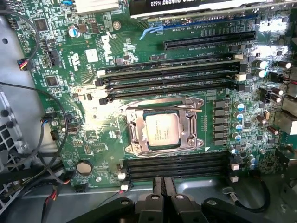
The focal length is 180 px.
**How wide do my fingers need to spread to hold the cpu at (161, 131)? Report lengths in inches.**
1.5 in.

